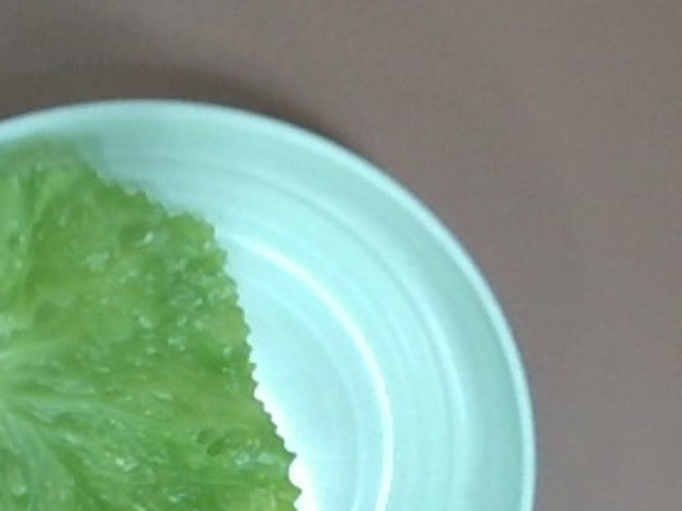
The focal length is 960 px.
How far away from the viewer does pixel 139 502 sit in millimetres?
230

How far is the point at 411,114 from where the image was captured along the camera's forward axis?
254 mm

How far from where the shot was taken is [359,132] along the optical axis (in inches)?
9.89

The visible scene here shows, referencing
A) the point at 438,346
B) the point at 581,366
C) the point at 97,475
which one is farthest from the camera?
the point at 581,366

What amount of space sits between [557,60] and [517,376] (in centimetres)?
8.6

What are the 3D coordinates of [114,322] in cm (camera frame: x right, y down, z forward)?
(-5.3, 1.6, 22.1)

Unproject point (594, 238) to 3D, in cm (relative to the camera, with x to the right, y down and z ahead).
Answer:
(7.1, -0.5, 27.7)

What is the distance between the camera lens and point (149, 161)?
21.9 centimetres

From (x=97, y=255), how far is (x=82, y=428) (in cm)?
4.1

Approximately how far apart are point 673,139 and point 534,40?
0.052 metres

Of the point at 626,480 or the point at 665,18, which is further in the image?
the point at 626,480

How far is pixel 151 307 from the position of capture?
0.741 ft

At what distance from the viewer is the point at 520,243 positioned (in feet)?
0.889

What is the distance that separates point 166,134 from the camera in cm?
21.4

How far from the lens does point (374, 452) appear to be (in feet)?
0.851

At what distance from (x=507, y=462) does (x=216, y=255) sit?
9.6cm

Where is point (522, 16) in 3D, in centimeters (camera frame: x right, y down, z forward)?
(4.8, -6.3, 25.8)

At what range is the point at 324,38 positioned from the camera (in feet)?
0.800

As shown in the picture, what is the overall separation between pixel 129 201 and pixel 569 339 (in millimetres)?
135

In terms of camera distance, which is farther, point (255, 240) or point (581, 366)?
point (581, 366)

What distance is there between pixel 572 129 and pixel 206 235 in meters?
0.107

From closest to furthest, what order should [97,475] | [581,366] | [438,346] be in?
[97,475]
[438,346]
[581,366]

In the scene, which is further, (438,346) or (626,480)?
(626,480)
